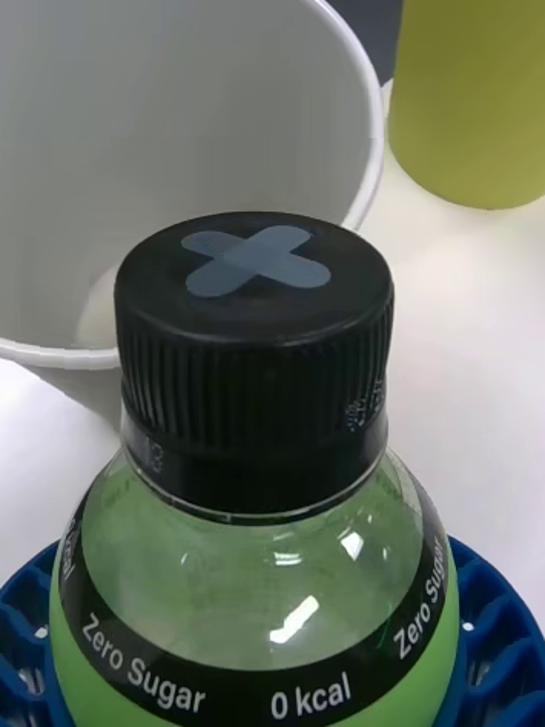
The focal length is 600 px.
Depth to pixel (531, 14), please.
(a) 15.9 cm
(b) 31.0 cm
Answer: b
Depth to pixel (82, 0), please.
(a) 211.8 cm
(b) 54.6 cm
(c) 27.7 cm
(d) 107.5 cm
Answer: c
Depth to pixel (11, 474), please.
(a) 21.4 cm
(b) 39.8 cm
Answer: b
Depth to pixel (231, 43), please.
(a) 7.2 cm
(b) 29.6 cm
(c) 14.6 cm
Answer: b
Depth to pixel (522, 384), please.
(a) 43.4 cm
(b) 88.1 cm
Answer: a
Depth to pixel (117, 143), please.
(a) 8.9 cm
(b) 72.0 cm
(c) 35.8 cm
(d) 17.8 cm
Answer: c
